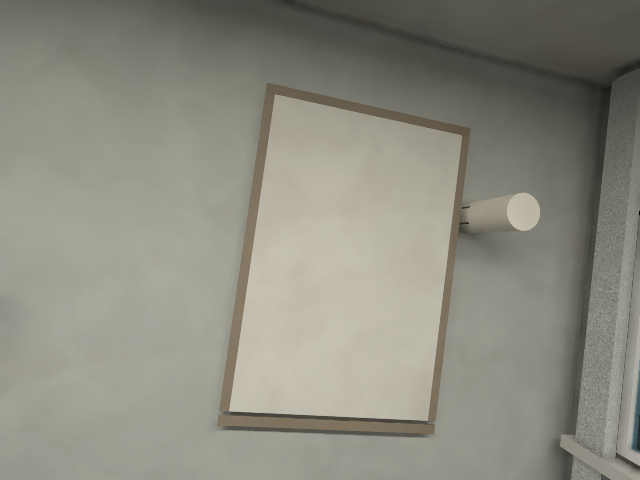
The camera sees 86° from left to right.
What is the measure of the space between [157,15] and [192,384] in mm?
1861

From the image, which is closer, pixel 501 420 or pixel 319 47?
pixel 319 47

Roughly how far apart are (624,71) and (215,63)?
2327 millimetres

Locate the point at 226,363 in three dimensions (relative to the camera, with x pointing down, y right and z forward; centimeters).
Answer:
(60.5, -45.8, 168.6)

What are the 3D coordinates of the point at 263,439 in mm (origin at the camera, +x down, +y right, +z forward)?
(1039, -294, 1793)

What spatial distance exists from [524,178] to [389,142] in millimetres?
926

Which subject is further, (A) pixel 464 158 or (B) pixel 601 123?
(B) pixel 601 123

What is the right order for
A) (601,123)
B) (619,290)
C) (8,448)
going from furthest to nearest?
(601,123)
(619,290)
(8,448)

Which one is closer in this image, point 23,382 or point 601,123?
point 23,382

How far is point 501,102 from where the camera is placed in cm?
209.1

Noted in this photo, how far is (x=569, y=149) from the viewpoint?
217.9cm

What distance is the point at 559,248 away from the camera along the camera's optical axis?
2.153 m

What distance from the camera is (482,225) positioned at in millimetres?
1794

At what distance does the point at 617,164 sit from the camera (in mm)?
1938

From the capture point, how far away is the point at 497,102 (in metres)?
2.086

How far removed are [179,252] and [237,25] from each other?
3.998 feet

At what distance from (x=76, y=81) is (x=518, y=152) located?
2.439m

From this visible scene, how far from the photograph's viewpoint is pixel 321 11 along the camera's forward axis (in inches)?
74.15

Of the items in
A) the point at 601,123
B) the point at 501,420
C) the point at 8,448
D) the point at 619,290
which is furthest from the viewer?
the point at 601,123

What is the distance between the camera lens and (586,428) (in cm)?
189.9

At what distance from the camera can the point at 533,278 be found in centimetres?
211.4

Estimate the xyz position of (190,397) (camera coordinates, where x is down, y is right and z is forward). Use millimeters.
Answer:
(791, -650, 1728)

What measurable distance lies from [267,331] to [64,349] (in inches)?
37.43
